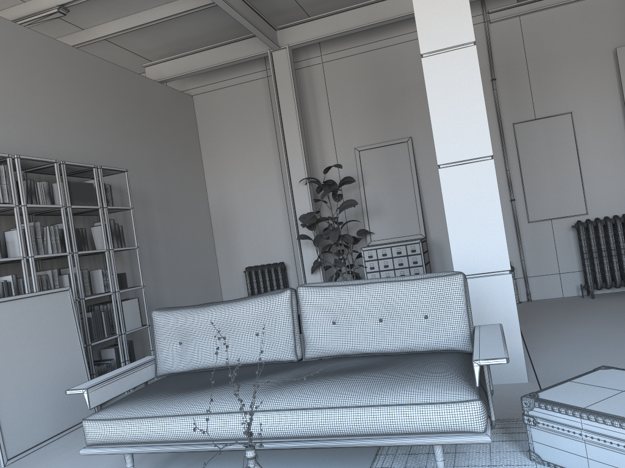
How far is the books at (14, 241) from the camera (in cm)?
450.5
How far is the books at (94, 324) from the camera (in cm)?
519.6
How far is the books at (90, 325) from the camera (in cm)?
511.8
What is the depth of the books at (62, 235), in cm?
508.7
